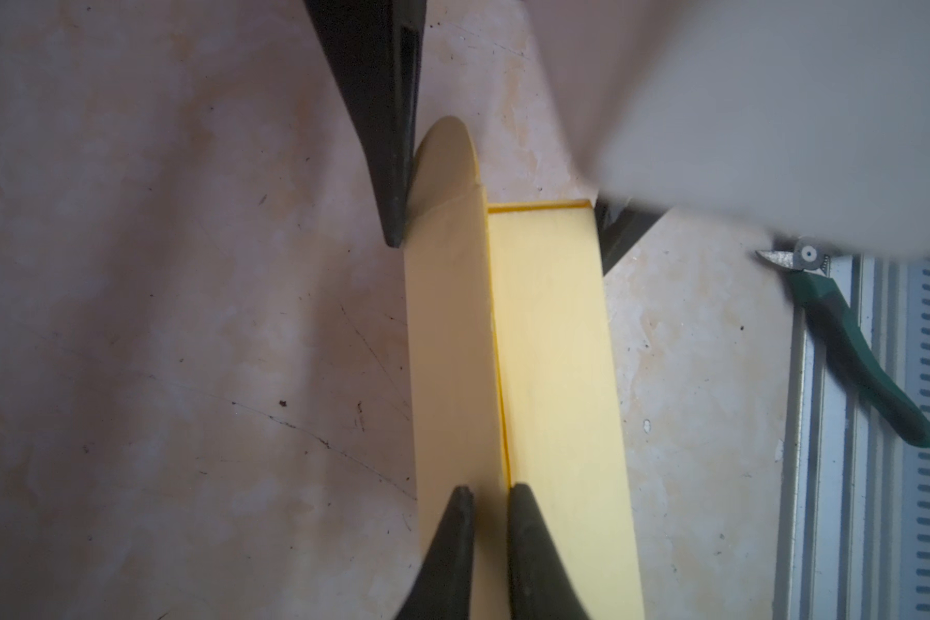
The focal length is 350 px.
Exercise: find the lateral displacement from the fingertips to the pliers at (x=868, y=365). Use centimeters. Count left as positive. -25.8
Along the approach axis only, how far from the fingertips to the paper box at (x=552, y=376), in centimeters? 2.8
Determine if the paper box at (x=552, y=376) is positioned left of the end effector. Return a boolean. False
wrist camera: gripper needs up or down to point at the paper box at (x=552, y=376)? up
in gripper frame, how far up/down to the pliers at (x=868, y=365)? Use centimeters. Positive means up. -5.2
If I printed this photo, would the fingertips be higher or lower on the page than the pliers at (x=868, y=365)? Lower
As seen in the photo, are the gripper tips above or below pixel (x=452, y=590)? Above
